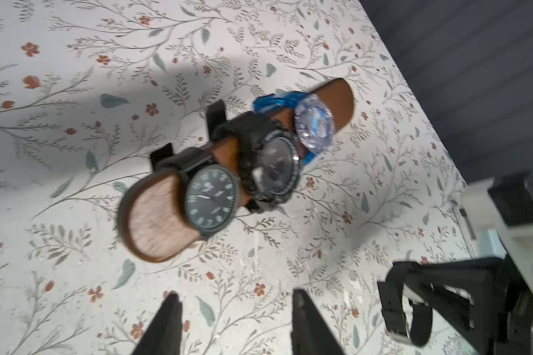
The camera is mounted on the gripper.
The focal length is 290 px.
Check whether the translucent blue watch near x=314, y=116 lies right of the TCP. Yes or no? yes
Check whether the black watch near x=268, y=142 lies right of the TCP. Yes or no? yes
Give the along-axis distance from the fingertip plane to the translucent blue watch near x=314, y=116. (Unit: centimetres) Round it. Something like 15 centimetres.
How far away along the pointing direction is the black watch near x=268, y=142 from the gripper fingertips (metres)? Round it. Approximately 0.11 metres.
